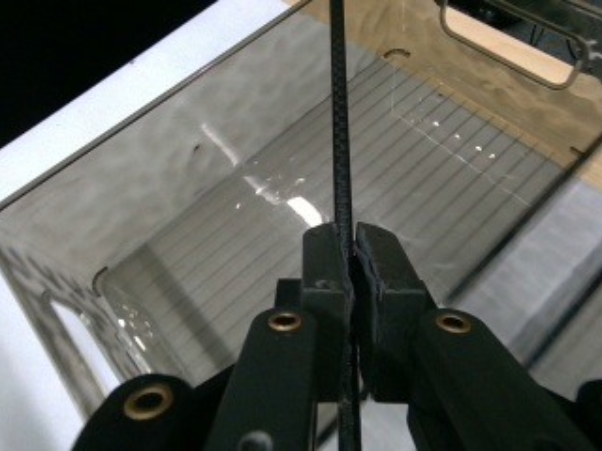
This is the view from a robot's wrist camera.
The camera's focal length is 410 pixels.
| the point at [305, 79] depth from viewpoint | 25.2cm. |
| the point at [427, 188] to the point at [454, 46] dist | 9.5cm. |
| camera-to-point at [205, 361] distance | 20.7cm. |
